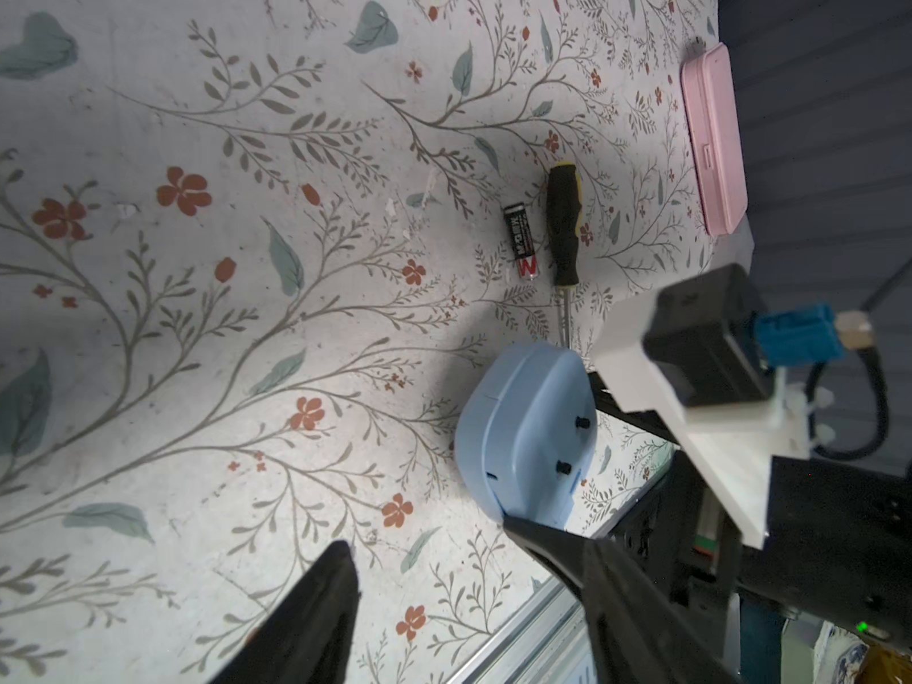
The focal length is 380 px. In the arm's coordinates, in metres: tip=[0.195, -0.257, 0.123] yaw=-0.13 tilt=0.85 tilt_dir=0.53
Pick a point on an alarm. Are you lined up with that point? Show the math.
Alarm: at (524, 432)
Spot straight below the gripper: (309, 463)
Error right in the image ~ 0.078 m
Error up in the image ~ 0.011 m
Image right, in the arm's axes = (cos(yaw), sin(yaw)) = (cos(-0.13), sin(-0.13)) = (0.992, -0.130)
Image up, in the arm's axes = (-sin(yaw), cos(yaw)) = (0.130, 0.992)
Move = error right * image right + error up * image up = 0.078 * (0.992, -0.130) + 0.011 * (0.130, 0.992) = (0.079, 0.001) m
Target = tip + move = (0.195, -0.257) + (0.079, 0.001) = (0.274, -0.256) m
Length of the move = sqrt(0.079**2 + 0.001**2) = 0.079 m
Lined up (within 0.02 m)? 0.079 >= 0.02, so no
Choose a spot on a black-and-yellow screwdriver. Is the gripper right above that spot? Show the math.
Black-and-yellow screwdriver: at (562, 228)
Spot straight below the gripper: (309, 463)
Error right in the image ~ 0.170 m
Error up in the image ~ 0.127 m
Image right, in the arm's axes = (cos(yaw), sin(yaw)) = (cos(-0.13), sin(-0.13)) = (0.992, -0.130)
Image up, in the arm's axes = (-sin(yaw), cos(yaw)) = (0.130, 0.992)
Move = error right * image right + error up * image up = 0.170 * (0.992, -0.130) + 0.127 * (0.130, 0.992) = (0.185, 0.104) m
Target = tip + move = (0.195, -0.257) + (0.185, 0.104) = (0.380, -0.153) m
Length of the move = sqrt(0.185**2 + 0.104**2) = 0.212 m
Lined up (within 0.02 m)? 0.212 >= 0.02, so no
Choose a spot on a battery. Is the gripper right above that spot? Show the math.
Battery: at (522, 240)
Spot straight below the gripper: (309, 463)
Error right in the image ~ 0.132 m
Error up in the image ~ 0.114 m
Image right, in the arm's axes = (cos(yaw), sin(yaw)) = (cos(-0.13), sin(-0.13)) = (0.992, -0.130)
Image up, in the arm's axes = (-sin(yaw), cos(yaw)) = (0.130, 0.992)
Move = error right * image right + error up * image up = 0.132 * (0.992, -0.130) + 0.114 * (0.130, 0.992) = (0.146, 0.096) m
Target = tip + move = (0.195, -0.257) + (0.146, 0.096) = (0.341, -0.161) m
Length of the move = sqrt(0.146**2 + 0.096**2) = 0.175 m
Lined up (within 0.02 m)? 0.175 >= 0.02, so no
